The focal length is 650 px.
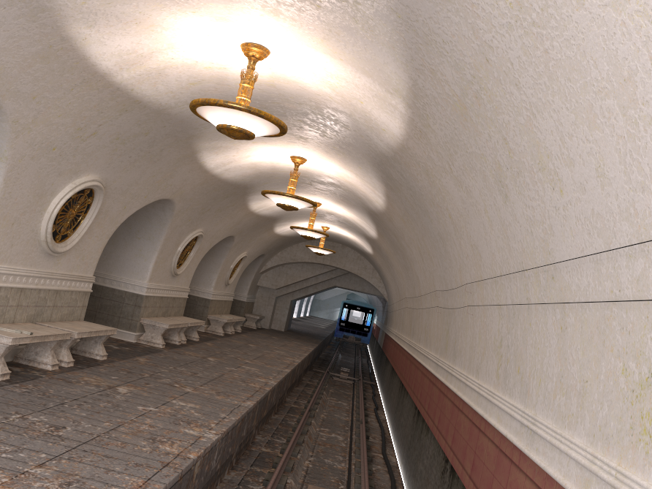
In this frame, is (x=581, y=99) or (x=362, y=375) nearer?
(x=581, y=99)

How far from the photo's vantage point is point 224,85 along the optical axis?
7.89 meters

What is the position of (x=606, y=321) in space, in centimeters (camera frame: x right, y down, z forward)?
(138, 38, 319)

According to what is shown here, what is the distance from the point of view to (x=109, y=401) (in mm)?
7377

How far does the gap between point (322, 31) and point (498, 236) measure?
2.31 m

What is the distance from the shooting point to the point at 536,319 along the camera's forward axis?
14.6ft

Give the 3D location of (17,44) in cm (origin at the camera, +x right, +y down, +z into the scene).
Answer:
(-270, -176, 569)

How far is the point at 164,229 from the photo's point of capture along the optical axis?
42.5 ft

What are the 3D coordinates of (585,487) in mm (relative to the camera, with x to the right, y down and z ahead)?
(1275, 1194, 3183)

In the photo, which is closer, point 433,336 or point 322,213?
point 433,336

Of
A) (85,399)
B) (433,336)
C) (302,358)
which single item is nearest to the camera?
(85,399)

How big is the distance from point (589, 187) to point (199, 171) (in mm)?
9054

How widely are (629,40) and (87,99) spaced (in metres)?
6.14

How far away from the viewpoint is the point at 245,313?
25.7 m

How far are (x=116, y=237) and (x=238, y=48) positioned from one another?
24.9 ft

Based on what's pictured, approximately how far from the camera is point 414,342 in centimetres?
1332

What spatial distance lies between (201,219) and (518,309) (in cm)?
1036

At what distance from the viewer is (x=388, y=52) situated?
5157 mm

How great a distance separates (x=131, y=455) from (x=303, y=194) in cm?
1019

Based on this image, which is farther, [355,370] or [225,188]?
[355,370]

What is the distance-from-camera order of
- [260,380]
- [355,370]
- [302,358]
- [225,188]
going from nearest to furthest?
[260,380], [225,188], [302,358], [355,370]

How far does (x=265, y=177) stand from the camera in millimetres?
13270

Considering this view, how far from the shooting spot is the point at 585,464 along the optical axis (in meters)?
3.19
